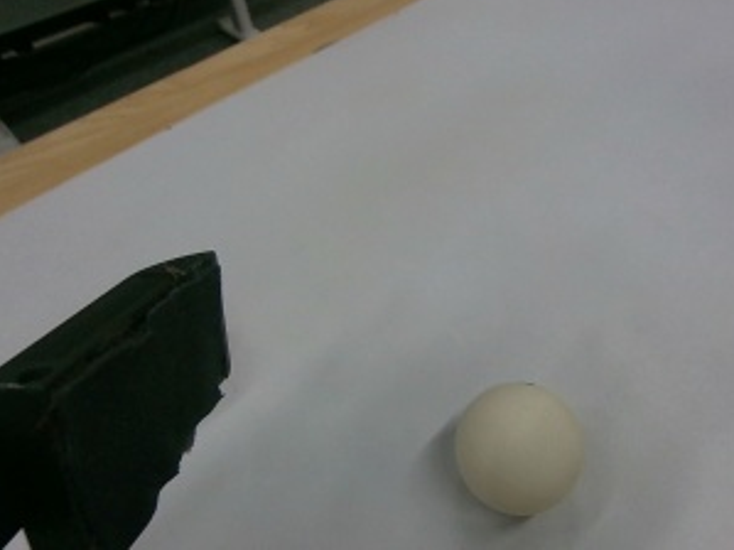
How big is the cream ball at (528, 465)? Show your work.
True size ≈ 3.8 cm
Endpoints: (482, 395), (555, 505)
Size in the image = sqrt((555 - 482)^2 + (505 - 395)^2) = 132 px
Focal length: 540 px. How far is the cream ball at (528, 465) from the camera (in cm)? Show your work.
Depth = focal length * true size / size in the image = 540 * 3.8 / 132 = 15.5 cm
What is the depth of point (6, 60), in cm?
163.7
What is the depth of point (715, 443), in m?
0.188
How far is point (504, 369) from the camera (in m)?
0.210
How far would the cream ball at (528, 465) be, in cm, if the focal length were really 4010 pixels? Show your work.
Depth = focal length * true size / size in the image = 4010 * 3.8 / 132 = 115.4 cm
